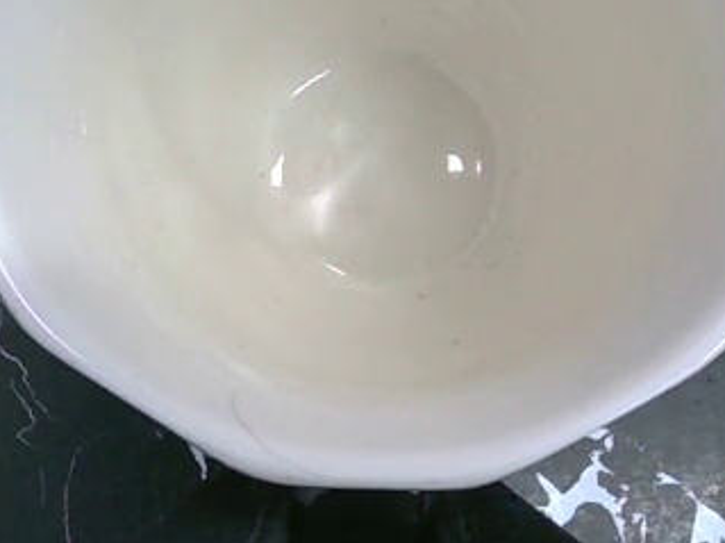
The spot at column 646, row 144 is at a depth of 10.2 centimeters.
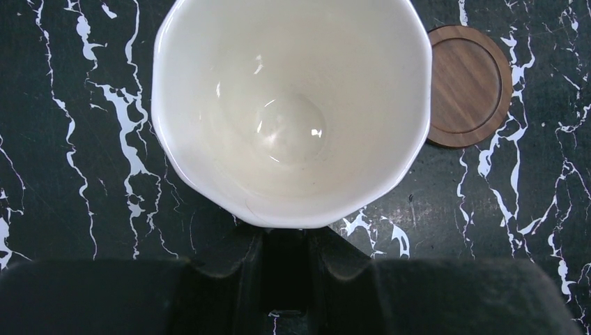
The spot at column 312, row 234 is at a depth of 9.8 centimeters.
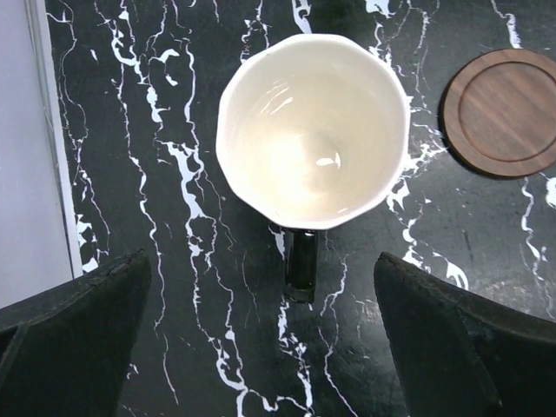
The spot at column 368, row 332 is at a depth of 27.0 centimeters.
